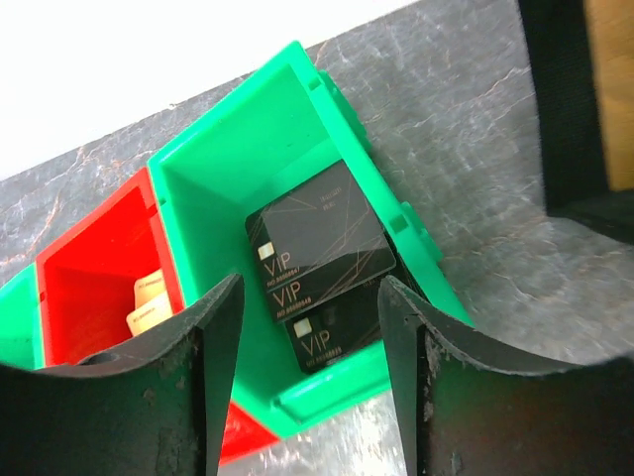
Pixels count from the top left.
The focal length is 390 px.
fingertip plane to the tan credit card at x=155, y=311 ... 6.0 cm
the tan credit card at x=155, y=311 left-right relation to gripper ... left
